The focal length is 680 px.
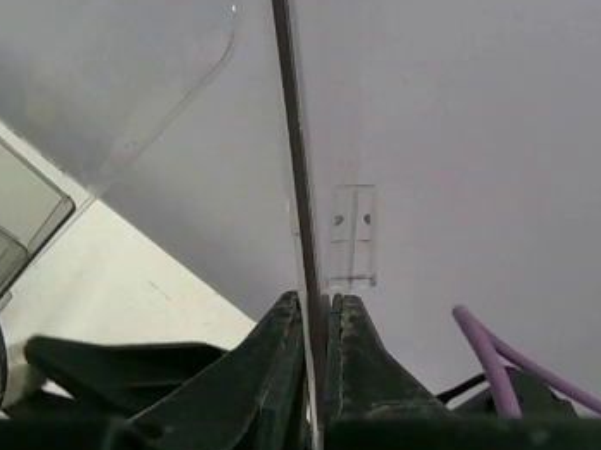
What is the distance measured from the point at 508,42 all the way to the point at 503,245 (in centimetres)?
22.2

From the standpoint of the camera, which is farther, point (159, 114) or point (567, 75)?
point (159, 114)

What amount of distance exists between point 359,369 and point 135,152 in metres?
0.65

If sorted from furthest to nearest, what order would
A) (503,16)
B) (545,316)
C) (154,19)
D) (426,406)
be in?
1. (545,316)
2. (154,19)
3. (503,16)
4. (426,406)

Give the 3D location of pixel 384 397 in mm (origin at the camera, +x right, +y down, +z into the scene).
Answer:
(11, 22, 87)

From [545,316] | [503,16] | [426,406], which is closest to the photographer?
[426,406]

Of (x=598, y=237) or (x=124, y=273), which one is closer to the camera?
(x=124, y=273)

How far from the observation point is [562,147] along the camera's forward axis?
647 mm

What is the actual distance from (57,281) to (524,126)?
44.7cm

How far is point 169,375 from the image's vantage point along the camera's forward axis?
0.942ft

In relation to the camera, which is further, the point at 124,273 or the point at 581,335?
the point at 581,335

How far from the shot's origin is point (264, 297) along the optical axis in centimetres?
79.1

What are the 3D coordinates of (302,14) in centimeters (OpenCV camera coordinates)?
(0.2, -19.2, 62.1)

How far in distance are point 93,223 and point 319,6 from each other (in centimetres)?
29.3

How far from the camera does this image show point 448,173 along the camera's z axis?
2.232ft

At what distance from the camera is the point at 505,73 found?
0.62 meters

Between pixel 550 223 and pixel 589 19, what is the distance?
21.2 centimetres

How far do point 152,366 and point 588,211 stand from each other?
536 millimetres

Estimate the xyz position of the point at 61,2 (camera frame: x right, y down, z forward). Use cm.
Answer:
(-21.9, -20.5, 63.8)

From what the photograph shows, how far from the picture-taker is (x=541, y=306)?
2.463 feet

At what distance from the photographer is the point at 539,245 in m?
0.71

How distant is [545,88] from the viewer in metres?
0.62

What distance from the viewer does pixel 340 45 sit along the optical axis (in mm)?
630
